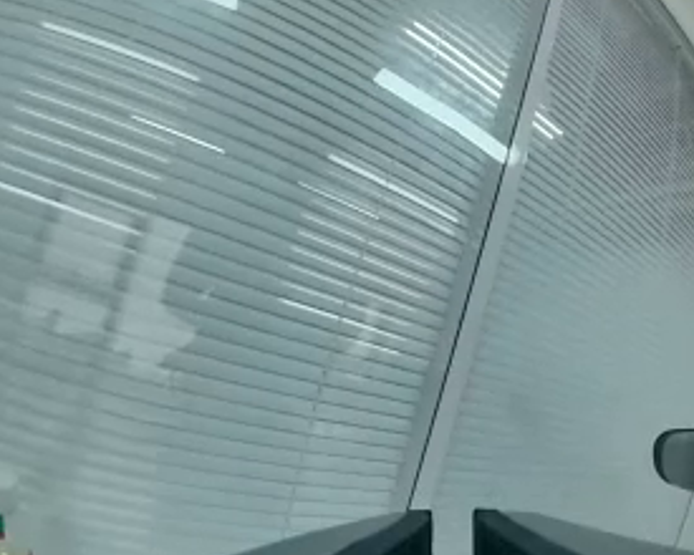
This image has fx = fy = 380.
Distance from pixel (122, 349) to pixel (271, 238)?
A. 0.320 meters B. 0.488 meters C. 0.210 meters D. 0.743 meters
C
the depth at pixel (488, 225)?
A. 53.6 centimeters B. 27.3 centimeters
A
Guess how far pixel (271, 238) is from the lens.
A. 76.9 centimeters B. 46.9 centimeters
B
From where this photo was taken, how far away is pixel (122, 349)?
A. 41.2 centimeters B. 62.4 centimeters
A
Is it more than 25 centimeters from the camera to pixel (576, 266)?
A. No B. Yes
B
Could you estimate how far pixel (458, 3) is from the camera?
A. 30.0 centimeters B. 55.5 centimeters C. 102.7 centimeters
B
